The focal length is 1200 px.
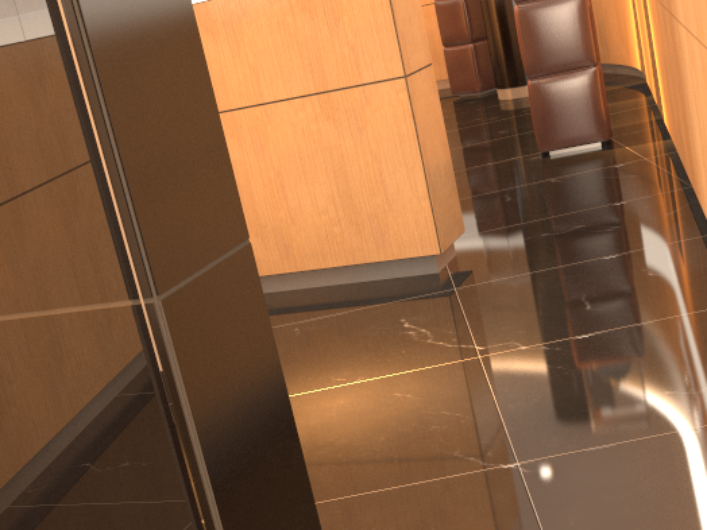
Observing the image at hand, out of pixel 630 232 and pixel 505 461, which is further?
pixel 630 232

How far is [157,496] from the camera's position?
208cm

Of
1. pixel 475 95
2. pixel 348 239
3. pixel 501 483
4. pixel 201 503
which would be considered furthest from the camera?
pixel 475 95

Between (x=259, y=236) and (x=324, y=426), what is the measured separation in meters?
2.04

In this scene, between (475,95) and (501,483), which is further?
(475,95)

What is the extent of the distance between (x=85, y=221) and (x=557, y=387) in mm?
2265

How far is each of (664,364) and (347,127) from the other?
2185 mm

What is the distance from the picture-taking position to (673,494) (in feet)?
9.91

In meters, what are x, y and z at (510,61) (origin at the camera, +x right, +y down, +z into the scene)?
(1.45, -1.88, 11.25)

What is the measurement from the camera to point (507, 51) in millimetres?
11226

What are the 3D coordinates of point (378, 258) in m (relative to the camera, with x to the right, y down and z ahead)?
(0.12, -0.03, 5.71)

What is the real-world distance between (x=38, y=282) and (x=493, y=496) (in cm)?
177

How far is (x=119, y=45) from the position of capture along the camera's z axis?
7.05 ft

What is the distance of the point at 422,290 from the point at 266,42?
1359 mm

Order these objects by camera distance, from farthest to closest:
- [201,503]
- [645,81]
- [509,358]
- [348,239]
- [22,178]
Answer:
[645,81]
[348,239]
[509,358]
[201,503]
[22,178]

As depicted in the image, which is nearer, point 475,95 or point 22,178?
point 22,178

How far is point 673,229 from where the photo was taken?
18.1 ft

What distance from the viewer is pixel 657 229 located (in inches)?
220

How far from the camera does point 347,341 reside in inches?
194

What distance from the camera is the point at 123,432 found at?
1.99 meters

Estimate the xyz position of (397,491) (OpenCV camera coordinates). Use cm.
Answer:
(13, 65, 339)

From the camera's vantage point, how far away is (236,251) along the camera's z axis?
246cm

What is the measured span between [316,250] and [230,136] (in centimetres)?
69
